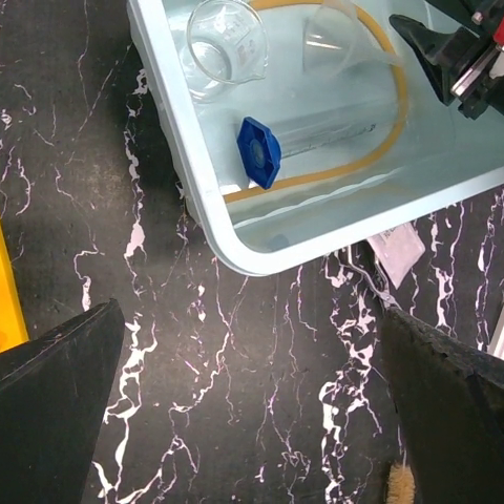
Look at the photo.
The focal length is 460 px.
> ok so the small white packet and the blue cap, which one is further away from the camera in this shot
the small white packet
> Could you tell me how long the blue cap is in the real world?
5.5 cm
> Measure the straight-line distance from the tan rubber tube at (395, 135) to the small white packet at (398, 246).
10.5 cm
